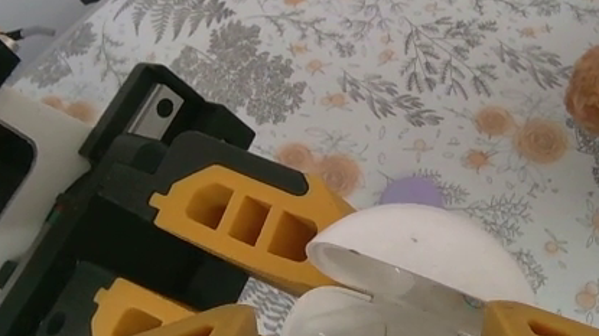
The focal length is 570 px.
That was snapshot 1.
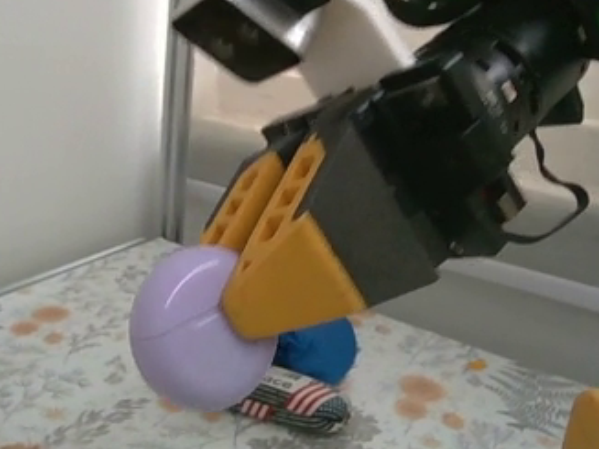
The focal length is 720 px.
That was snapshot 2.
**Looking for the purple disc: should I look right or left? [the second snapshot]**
left

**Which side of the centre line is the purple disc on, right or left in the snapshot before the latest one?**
right

